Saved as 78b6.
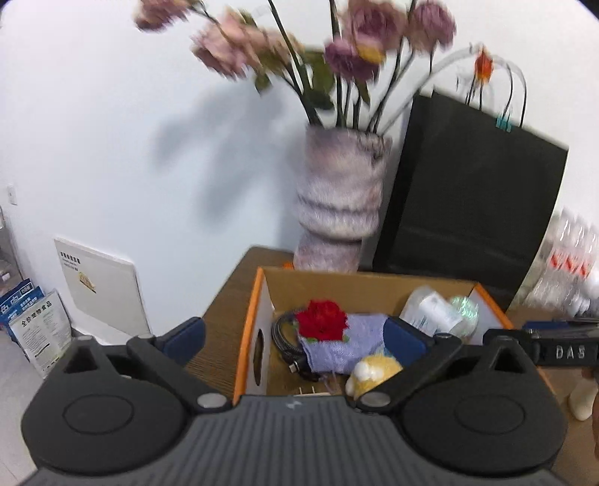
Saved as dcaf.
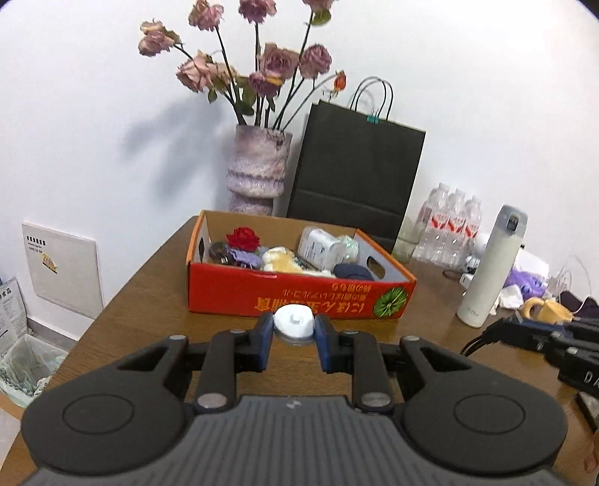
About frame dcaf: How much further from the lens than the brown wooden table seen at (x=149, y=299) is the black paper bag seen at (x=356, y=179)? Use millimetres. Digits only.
245
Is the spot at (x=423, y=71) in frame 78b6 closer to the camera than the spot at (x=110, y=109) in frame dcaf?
Yes.
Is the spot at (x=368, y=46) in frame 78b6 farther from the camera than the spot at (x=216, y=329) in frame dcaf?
No.
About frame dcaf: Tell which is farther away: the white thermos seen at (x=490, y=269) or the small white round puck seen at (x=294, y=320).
white thermos
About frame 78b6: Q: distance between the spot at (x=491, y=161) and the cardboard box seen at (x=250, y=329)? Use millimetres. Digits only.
379
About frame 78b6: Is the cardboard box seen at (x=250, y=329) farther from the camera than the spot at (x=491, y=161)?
No.
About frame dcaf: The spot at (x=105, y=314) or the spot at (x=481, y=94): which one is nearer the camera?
spot at (x=105, y=314)
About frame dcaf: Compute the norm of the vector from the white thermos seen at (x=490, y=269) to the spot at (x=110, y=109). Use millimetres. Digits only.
978
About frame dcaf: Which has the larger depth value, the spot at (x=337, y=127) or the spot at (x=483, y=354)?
spot at (x=337, y=127)
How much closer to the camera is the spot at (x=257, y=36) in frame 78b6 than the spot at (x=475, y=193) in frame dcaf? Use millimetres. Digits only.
491
